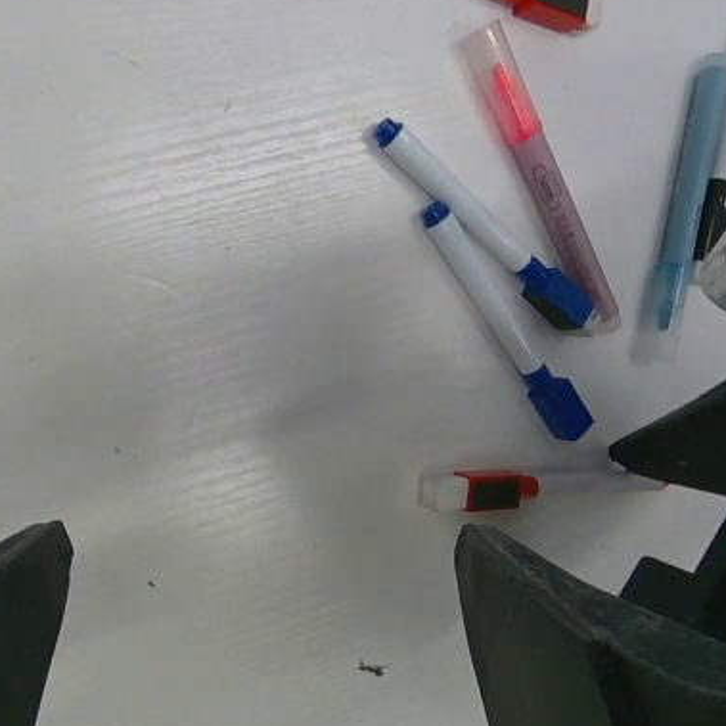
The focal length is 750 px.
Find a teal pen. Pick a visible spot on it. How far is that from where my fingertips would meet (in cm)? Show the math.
Where the fingertips would meet: at (261, 538), depth ≈ 14.9 cm
Teal pen: at (713, 83), depth ≈ 28.3 cm
Ahead = object depth - fingertip depth = 28.3 - 14.9 = 13.4 cm
Right of the fingertips ≈ 16.8 cm
Down from the fingertips ≈ -15.9 cm
Straight-line distance = √(ahead² + right² + down²) = √(13.4² + 16.8² + (-15.9)²) = 26.7 cm
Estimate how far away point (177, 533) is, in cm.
24.0
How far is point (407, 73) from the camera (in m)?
0.243
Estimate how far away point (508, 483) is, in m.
0.275
